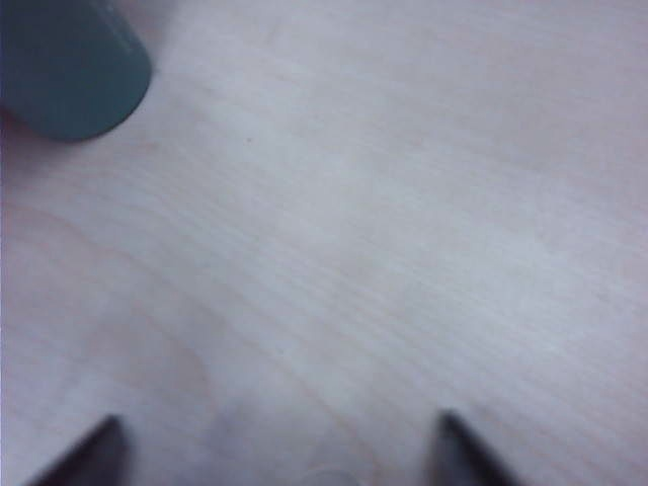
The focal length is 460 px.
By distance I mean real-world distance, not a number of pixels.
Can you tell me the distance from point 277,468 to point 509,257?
75 mm

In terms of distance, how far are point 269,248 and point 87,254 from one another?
0.179 feet

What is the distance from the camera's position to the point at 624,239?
0.371 ft

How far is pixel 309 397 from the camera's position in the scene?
111 millimetres

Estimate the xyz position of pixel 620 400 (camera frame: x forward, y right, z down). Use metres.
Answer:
(0.101, 0.063, 0.035)

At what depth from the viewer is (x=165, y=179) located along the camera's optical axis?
13.9 cm

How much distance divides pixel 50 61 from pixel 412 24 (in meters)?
0.104

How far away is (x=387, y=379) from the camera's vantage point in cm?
11.0

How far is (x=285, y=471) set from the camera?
0.348 ft

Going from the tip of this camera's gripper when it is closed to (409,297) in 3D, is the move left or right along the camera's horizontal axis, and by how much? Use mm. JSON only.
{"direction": "right", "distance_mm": 29}

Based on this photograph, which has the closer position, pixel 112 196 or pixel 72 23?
pixel 72 23

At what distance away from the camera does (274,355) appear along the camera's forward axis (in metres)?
0.116

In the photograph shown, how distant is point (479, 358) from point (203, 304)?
7.2 centimetres

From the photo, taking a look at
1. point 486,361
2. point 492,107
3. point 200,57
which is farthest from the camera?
point 200,57

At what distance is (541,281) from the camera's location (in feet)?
0.369

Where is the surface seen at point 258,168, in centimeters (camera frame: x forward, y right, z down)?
(13.6, -2.1, -2.2)

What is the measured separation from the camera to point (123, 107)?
0.146m

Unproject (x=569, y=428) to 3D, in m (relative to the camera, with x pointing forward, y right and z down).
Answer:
(0.101, 0.052, 0.041)

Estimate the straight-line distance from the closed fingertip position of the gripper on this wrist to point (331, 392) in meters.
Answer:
0.018

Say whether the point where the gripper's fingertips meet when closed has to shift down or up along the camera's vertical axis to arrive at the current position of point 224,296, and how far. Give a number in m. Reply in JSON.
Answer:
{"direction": "up", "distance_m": 0.023}

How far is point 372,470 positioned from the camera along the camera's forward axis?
10.3cm

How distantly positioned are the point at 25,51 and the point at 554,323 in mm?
144

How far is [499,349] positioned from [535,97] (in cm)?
7.2

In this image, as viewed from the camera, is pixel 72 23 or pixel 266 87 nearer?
pixel 72 23

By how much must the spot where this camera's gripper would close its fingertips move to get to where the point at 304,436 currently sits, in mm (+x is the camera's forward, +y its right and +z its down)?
(12, 3, 9)

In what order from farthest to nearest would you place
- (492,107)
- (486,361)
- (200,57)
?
(200,57)
(492,107)
(486,361)

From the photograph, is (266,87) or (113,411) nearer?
(113,411)
